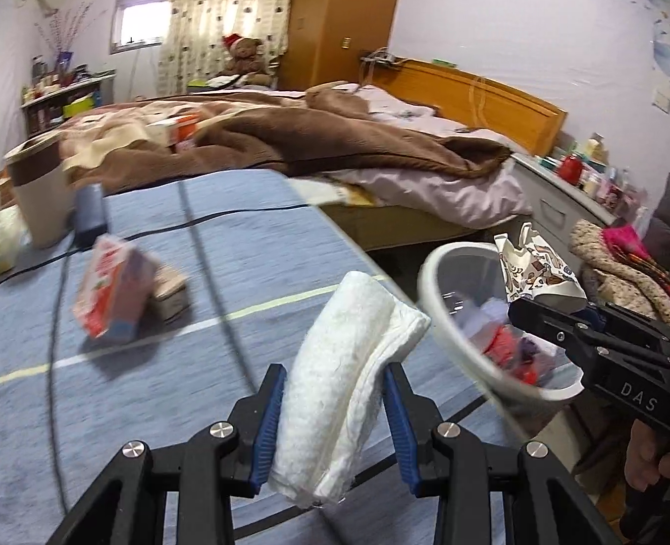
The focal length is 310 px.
distance from the cluttered cabinet at column 581, row 185 to the spot at column 284, row 48: 2364 mm
the spot at column 376, row 64 z distance from camera: 1668 mm
estimated depth of the spot at column 412, row 173: 743 mm
less depth (the cluttered cabinet at column 581, row 185 vs the small box at column 171, row 292): the small box
farther item, the table at column 248, row 260 vs the bed at column 338, row 146: the bed
the pink snack carton at column 114, row 289 distance from viewpoint: 166 mm
camera range to the dark case at column 89, row 212: 279 mm
